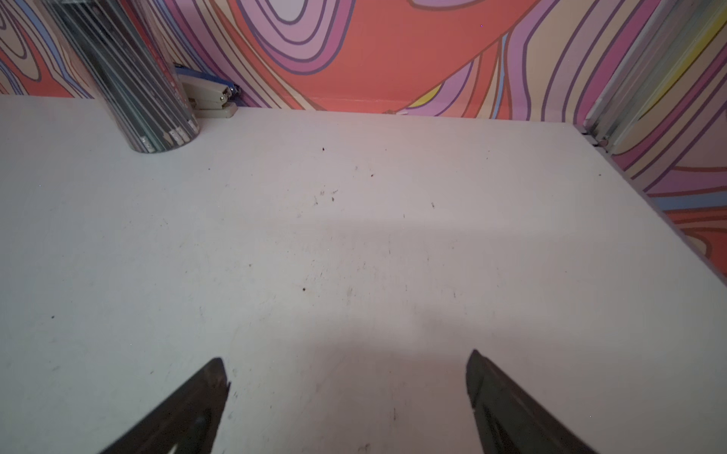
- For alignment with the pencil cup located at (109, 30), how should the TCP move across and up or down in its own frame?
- The sideways and vertical offset from the gripper's axis to the pencil cup located at (109, 30) is 8.9 inches to the left and 5.3 inches up.
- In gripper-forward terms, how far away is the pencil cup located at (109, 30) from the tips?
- 8.7 inches in the pointing direction.
